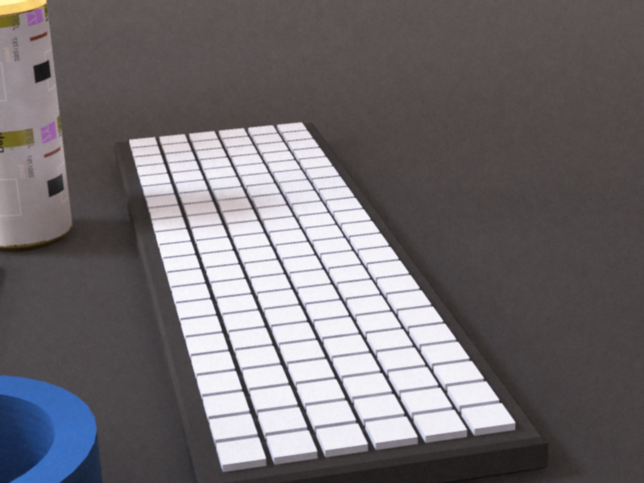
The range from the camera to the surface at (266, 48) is 117.0 cm.
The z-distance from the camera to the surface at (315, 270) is 67.4 cm.
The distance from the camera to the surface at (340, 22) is 124.9 cm.
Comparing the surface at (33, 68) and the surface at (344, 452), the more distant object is the surface at (33, 68).
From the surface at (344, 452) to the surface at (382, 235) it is 22.2 cm.
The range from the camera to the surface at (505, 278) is 69.6 cm.
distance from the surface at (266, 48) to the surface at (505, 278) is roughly 52.5 cm
